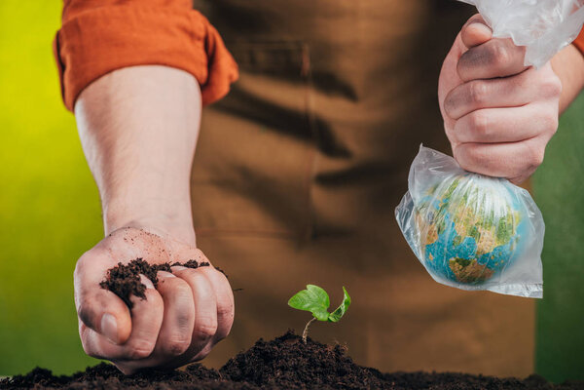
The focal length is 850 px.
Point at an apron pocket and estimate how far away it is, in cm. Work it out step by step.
Position in the image: (257, 146)
Opposite edges: (241, 232), (278, 41)
Size in pixels = sqrt((278 - 241)^2 + (232 - 41)^2) = 195 px
True size: about 16.5 cm
Distance from the camera = focal length * true size / size in pixels = 850 * 16.5 / 195 = 71.9 cm
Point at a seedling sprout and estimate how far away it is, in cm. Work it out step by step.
Position in the image: (318, 305)
Opposite edges: (288, 303), (347, 308)
Size in pixels = sqrt((347 - 288)^2 + (308 - 303)^2) = 59 px
True size: about 3.4 cm
Distance from the camera = focal length * true size / size in pixels = 850 * 3.4 / 59 = 49.0 cm
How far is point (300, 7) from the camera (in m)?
0.693
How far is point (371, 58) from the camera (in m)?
0.692
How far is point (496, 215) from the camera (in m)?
0.484
